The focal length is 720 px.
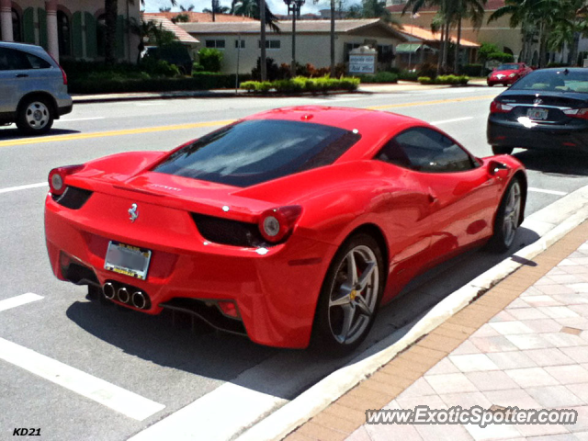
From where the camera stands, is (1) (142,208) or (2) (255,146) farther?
(2) (255,146)

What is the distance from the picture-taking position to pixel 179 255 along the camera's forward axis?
3.79 m

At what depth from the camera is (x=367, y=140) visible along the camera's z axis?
4828mm

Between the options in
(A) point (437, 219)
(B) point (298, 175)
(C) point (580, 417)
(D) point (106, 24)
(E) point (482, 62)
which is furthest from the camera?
(E) point (482, 62)

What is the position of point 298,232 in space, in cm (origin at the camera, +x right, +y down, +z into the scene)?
(2, 6, 375)

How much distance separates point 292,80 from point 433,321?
30.9 metres

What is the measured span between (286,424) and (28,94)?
493 inches

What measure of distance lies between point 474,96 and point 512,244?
27786mm

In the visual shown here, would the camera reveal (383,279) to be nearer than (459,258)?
Yes

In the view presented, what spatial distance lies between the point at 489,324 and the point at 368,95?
3200 cm

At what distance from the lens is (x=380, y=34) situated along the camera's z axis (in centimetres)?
5850

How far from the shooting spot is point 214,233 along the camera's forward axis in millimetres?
3805

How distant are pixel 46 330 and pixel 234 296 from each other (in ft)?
5.00

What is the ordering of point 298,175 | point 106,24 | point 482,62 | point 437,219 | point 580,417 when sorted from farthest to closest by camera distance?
point 482,62, point 106,24, point 437,219, point 298,175, point 580,417

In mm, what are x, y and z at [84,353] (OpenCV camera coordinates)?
(-1230, 778, 4242)

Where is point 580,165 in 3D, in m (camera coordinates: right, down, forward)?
(4.88, -0.93, 12.34)

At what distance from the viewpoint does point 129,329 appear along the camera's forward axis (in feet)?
15.1

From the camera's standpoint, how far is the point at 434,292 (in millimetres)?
5633

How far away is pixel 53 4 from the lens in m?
31.9

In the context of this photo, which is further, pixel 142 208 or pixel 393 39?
pixel 393 39

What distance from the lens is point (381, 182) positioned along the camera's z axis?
15.0 ft

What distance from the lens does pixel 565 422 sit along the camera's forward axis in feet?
11.5

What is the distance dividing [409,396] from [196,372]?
1209 millimetres
